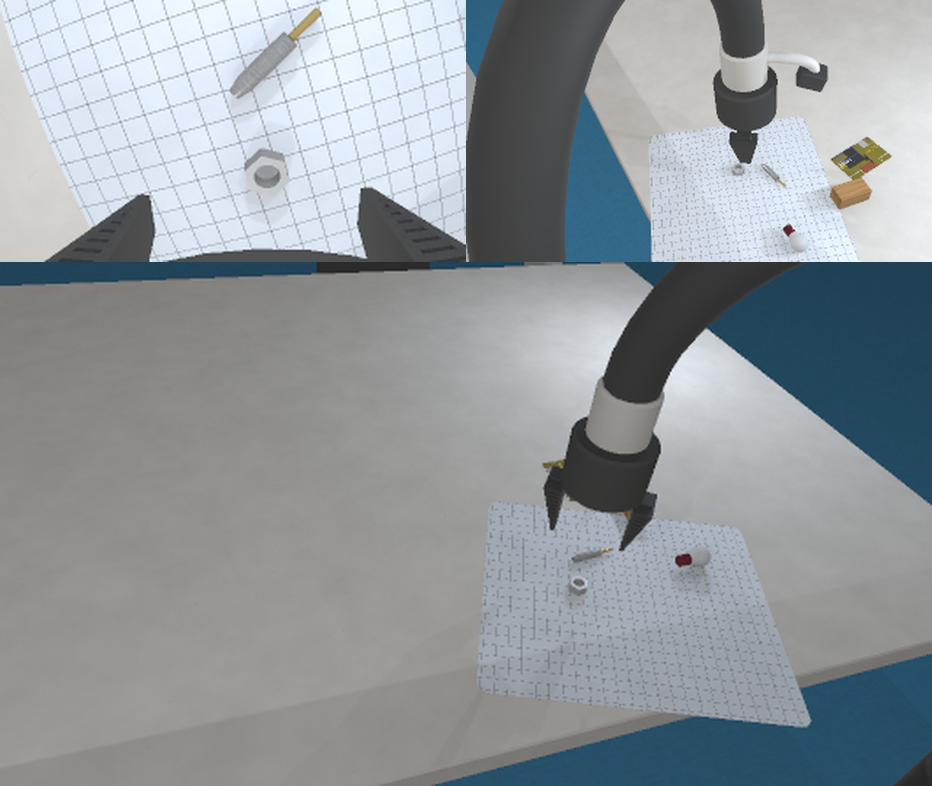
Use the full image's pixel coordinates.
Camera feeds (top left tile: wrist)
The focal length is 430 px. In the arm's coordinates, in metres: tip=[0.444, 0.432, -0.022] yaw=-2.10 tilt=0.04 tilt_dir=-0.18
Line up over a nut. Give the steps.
Nut: at (271, 182)
Going straight down, the gripper lands at: (255, 140)
Error right in the image ~ 0.008 m
Error up in the image ~ -0.021 m
Image right, in the arm's axes = (cos(yaw), sin(yaw)) = (cos(-2.10), sin(-2.10)) = (-0.505, -0.863)
Image up, in the arm's axes = (-sin(yaw), cos(yaw)) = (0.863, -0.505)
Move = error right * image right + error up * image up = 0.008 * (-0.505, -0.863) + (-0.021) * (0.863, -0.505) = (-0.022, 0.004) m
Target = tip + move = (0.444, 0.432) + (-0.022, 0.004) = (0.422, 0.436) m
Length of the move = sqrt((-0.022)**2 + 0.004**2) = 0.022 m
Lined up to begin with (within 0.02 m)? 0.022 >= 0.02, so no
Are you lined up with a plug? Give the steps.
Plug: at (271, 56)
Going straight down, the gripper lands at: (255, 140)
Error right in the image ~ 0.008 m
Error up in the image ~ 0.042 m
Image right, in the arm's axes = (cos(yaw), sin(yaw)) = (cos(-2.10), sin(-2.10)) = (-0.505, -0.863)
Image up, in the arm's axes = (-sin(yaw), cos(yaw)) = (0.863, -0.505)
Move = error right * image right + error up * image up = 0.008 * (-0.505, -0.863) + 0.042 * (0.863, -0.505) = (0.032, -0.028) m
Target = tip + move = (0.444, 0.432) + (0.032, -0.028) = (0.476, 0.404) m
Length of the move = sqrt(0.032**2 + (-0.028)**2) = 0.043 m
Lined up (within 0.02 m)? 0.043 >= 0.02, so no
